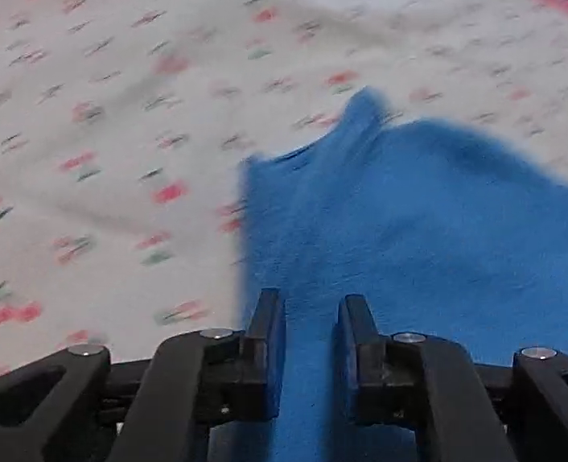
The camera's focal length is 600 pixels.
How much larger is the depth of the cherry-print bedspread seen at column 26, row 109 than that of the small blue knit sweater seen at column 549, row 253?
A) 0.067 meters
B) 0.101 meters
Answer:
A
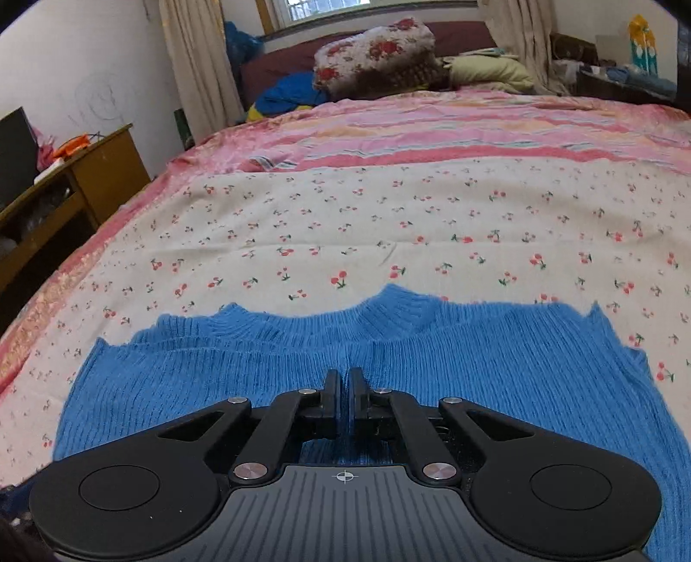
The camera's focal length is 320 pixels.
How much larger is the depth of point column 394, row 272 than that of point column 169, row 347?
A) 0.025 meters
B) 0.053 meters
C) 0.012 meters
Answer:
B
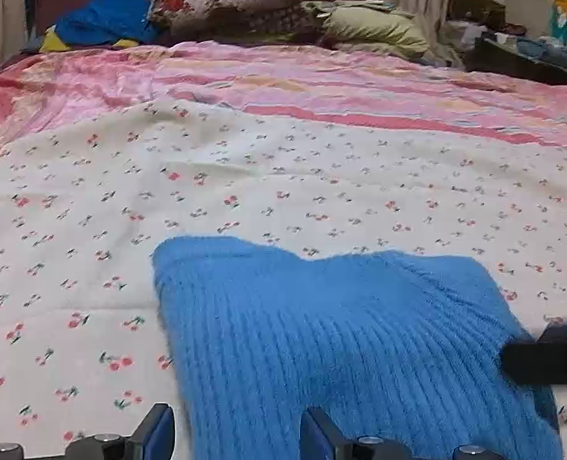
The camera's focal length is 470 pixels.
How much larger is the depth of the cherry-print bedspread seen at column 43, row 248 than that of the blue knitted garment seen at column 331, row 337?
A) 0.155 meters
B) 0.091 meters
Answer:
A
